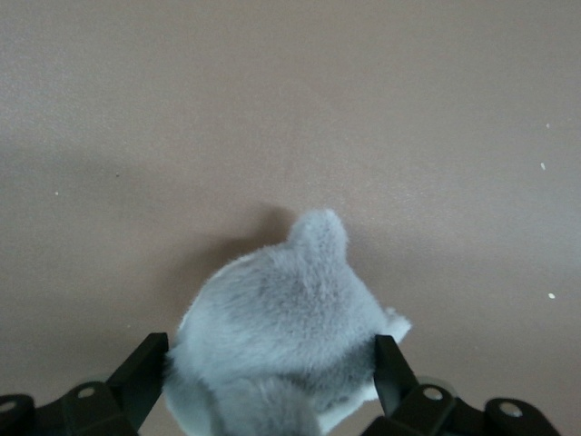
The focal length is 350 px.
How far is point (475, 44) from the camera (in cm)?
19.4
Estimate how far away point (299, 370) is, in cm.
12.4
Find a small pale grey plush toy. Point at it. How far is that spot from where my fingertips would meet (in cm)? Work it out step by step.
Where the fingertips would meet: at (271, 355), depth ≈ 16.4 cm
Small pale grey plush toy: at (270, 354), depth ≈ 12.3 cm
Ahead = object depth - fingertip depth = 12.3 - 16.4 = -4.1 cm
Right of the fingertips ≈ 0.3 cm
Down from the fingertips ≈ -1.6 cm
Total distance = √(ahead² + right² + down²) = √((-4.1)² + 0.3² + (-1.6)²) = 4.4 cm
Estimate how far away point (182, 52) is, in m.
0.157
